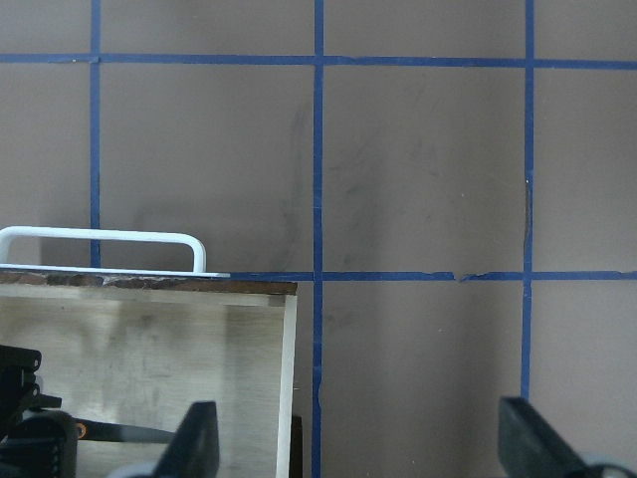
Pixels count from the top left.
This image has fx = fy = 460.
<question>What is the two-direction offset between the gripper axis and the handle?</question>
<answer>10.2 in left / 1.7 in up</answer>
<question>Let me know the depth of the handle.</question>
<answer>Approximately 14.3 in</answer>
